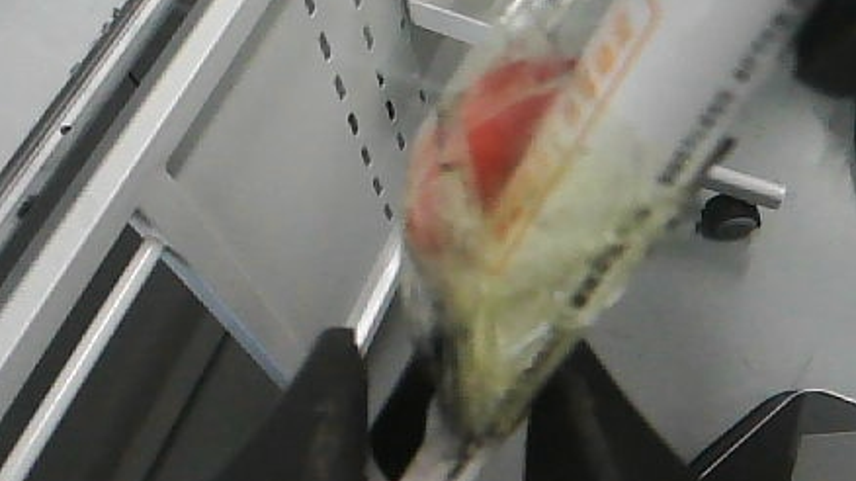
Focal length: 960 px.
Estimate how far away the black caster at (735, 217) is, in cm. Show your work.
Physical span ≈ 7.3 cm
Edge pixels: (700, 217), (759, 217)
Span in pixels = 759 - 700 = 59 px
Distance = focal length * physical span / span in pixels = 960 * 7.3 / 59 = 118.8 cm
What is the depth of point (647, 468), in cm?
8.4
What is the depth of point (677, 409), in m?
1.13
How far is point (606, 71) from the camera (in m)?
0.08
